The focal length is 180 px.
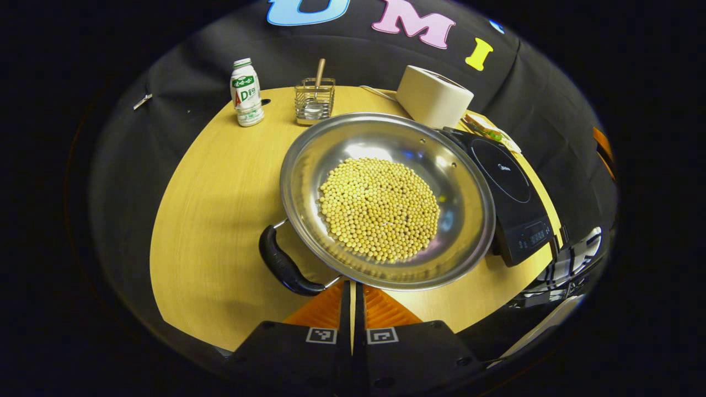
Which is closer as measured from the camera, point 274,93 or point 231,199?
point 231,199

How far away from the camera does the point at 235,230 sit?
199mm

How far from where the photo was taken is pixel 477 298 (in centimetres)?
18.5

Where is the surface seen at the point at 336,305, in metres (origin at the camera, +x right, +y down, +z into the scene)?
(-0.011, 0.077, 0.098)

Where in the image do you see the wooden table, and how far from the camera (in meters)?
(220, 198), 0.218 meters

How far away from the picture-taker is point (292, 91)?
459mm

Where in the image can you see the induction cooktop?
[513,191]

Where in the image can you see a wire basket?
(315, 101)

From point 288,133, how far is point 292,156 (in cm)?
19.5

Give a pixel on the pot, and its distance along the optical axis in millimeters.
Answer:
(386,198), 237 millimeters

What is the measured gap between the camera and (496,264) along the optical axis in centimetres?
21.9

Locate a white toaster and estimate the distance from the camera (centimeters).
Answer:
(434,96), 30.9 centimeters

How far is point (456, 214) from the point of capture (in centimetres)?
22.3

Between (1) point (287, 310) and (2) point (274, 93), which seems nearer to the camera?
(1) point (287, 310)

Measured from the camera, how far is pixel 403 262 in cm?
18.9

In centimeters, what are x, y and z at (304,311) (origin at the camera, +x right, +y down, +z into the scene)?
(-3.0, 7.7, 8.7)

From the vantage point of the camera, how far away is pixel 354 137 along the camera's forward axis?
24.6 centimetres

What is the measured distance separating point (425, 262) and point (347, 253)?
93mm

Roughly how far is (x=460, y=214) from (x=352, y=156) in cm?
18.7

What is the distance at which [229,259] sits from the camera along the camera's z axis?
0.576ft

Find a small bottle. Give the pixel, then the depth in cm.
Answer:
(246,92), 24.7 cm

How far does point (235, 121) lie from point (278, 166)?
0.818 feet

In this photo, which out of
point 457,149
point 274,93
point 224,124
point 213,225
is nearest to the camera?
point 213,225
